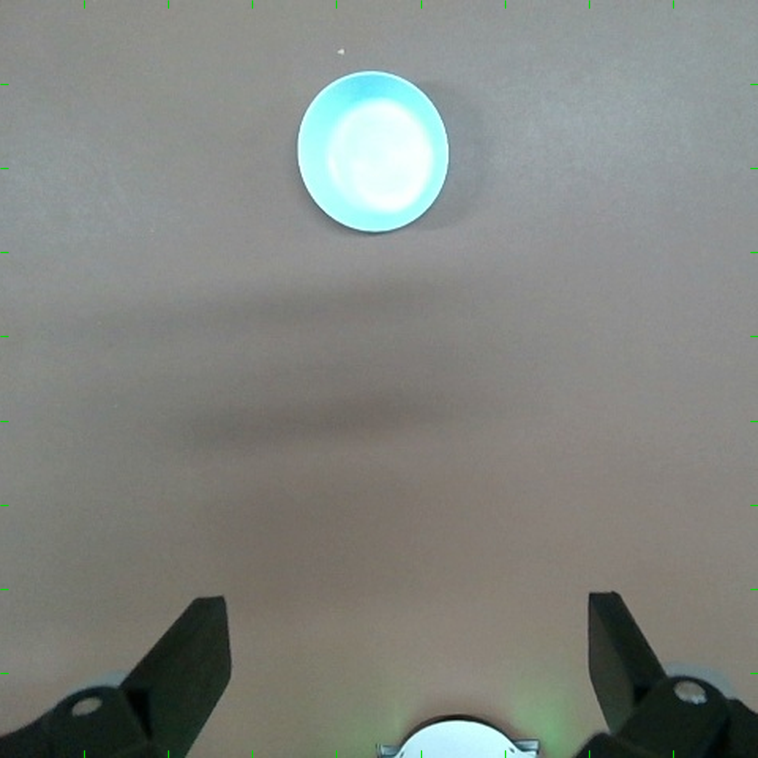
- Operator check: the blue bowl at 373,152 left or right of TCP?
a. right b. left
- b
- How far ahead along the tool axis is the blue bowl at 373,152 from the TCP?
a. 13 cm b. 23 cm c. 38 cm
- c
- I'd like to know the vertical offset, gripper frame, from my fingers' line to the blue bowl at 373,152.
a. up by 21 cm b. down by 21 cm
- a
